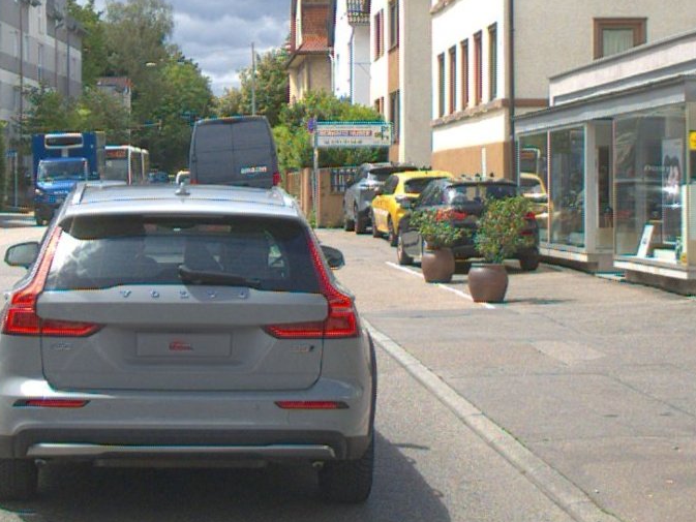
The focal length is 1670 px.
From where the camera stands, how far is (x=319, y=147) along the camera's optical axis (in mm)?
45028

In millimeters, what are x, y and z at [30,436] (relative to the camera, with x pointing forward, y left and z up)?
(7084, 1352, -715)

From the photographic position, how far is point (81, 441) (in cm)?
699

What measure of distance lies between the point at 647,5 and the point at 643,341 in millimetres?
20654

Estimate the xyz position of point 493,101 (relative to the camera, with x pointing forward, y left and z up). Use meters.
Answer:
(35.93, -3.10, 3.25)

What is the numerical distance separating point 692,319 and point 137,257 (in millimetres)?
10268

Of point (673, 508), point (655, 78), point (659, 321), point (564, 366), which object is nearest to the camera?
point (673, 508)

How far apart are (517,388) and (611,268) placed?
13.0 m

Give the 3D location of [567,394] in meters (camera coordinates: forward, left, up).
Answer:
(11.96, -1.54, -0.89)

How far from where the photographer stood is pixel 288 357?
23.6ft

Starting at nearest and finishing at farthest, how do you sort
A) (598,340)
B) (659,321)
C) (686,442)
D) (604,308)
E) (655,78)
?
1. (686,442)
2. (598,340)
3. (659,321)
4. (604,308)
5. (655,78)

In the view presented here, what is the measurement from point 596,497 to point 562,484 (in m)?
0.41

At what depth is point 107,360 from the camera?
7118mm

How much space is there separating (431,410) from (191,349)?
4533 millimetres

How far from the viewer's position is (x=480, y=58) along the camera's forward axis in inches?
1514

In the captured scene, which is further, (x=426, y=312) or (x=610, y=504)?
(x=426, y=312)

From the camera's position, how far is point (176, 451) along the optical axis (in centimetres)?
706

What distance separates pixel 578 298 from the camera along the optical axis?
2051 cm

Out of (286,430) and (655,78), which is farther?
(655,78)

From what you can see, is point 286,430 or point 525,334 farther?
point 525,334

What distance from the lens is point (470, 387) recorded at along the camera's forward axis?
41.2 feet

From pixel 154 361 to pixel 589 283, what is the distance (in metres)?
16.5

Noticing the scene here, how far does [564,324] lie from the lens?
17587 millimetres
